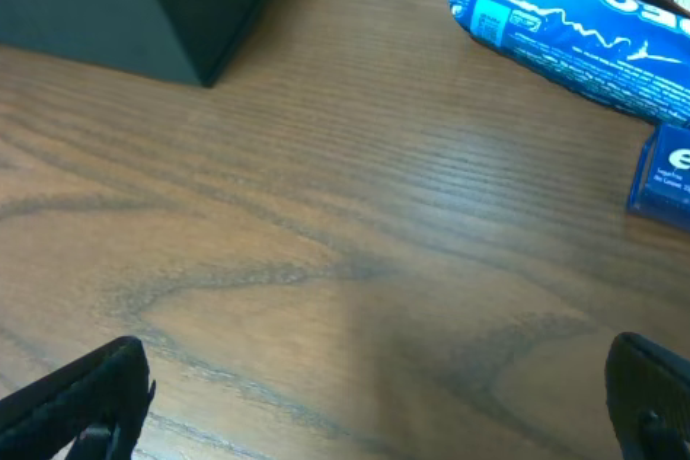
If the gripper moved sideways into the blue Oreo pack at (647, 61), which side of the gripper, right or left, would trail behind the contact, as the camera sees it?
Left
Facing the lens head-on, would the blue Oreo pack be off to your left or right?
Left
